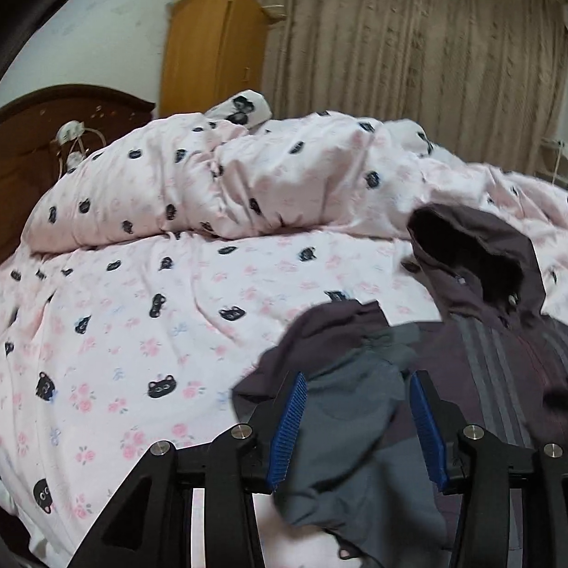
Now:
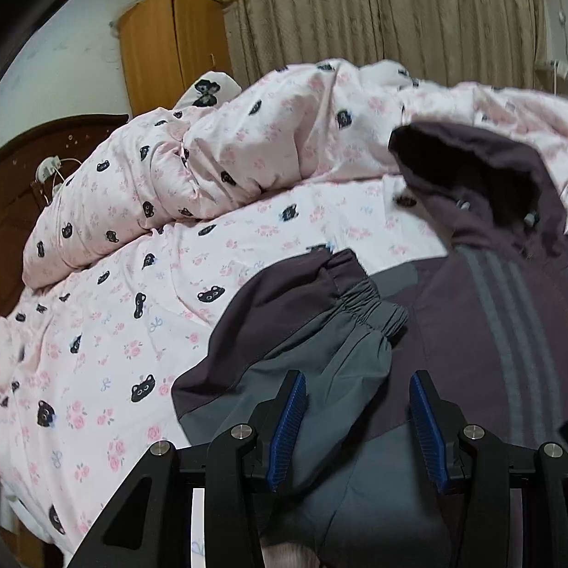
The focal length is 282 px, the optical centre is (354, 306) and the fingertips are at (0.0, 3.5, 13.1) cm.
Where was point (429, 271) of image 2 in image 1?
[429, 332]
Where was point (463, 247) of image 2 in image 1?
[456, 316]
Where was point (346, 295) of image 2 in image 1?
[372, 337]
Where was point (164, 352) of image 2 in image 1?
[187, 357]
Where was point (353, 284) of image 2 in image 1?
[378, 330]
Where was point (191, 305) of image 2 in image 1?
[214, 319]
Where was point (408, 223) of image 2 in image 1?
[412, 287]
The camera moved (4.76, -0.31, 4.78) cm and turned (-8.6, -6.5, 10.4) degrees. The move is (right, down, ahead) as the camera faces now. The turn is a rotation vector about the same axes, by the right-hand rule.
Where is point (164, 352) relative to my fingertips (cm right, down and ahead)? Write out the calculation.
In image 1: (187, 357)
Lens distortion: too large to triangulate
Depth ≈ 21.3 cm
Right of the camera ≈ -17.4 cm
Down from the camera ≈ 4.2 cm
Offset = (right, down, depth) - fingertips = (-17.4, 4.2, 21.3) - (0.0, 3.5, 13.1) = (-17.4, 0.7, 8.2) cm
If I closed now, would that point be between the fingertips? no
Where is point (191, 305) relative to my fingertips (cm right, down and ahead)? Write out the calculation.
In image 1: (214, 319)
Lens distortion: too large to triangulate
Depth ≈ 26.2 cm
Right of the camera ≈ -17.2 cm
Down from the camera ≈ -0.1 cm
Offset = (right, down, depth) - fingertips = (-17.2, -0.1, 26.2) - (0.0, 3.5, 13.1) = (-17.2, -3.6, 13.1) cm
If I closed now, would that point be between the fingertips? no
